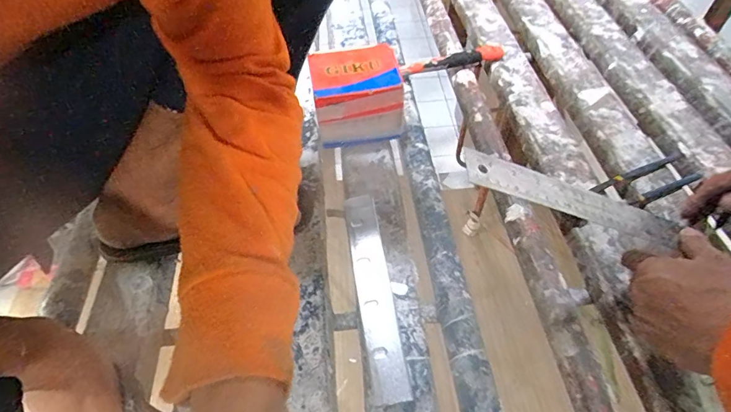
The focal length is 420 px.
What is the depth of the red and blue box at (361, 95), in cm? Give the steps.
Edge pixels: (351, 48), (364, 141)
True size: about 13.6 cm
Size in pixels = sqrt((364 - 351)^2 + (141 - 48)^2) = 94 px
Depth = focal length * true size / size in pixels = 420 * 13.6 / 94 = 60.8 cm
